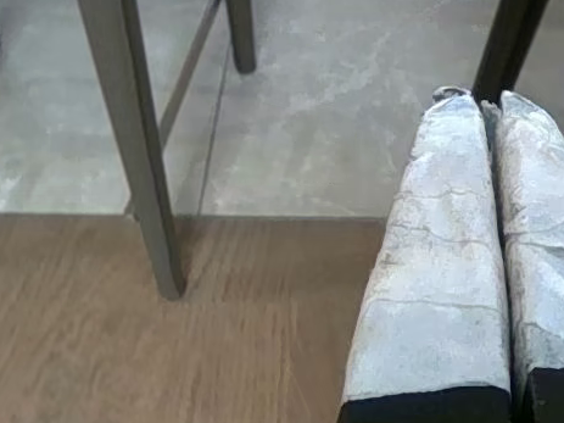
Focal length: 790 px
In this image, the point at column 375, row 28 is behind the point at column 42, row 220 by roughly twenty-six centimetres.
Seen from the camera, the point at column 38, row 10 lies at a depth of one hundred thirty-two centimetres.
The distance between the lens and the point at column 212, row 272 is ninety-six centimetres.
